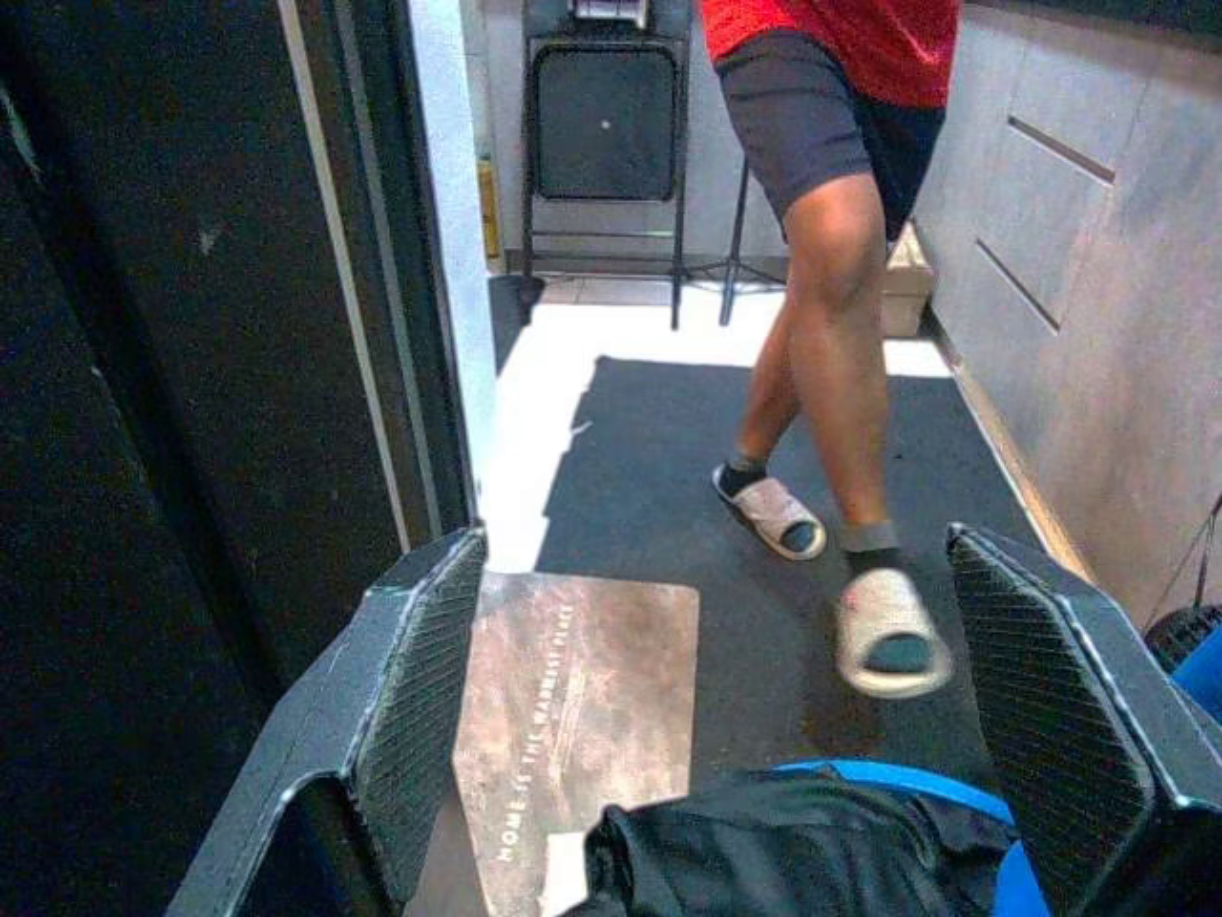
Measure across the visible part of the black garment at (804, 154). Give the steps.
True span ≈ 17.4 cm
Edge pixels: (774, 210), (846, 77)
Apparent span = sqrt((846 - 774)^2 + (210 - 77)^2) = 151 px
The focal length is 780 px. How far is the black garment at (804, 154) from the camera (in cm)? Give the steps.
Distance = focal length * true span / apparent span = 780 * 17.4 / 151 = 89.9 cm
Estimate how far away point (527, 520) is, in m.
1.290
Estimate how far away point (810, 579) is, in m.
1.191
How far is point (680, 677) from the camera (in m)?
1.041
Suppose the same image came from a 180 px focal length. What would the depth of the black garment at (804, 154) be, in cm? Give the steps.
Distance = focal length * true span / apparent span = 180 * 17.4 / 151 = 20.7 cm
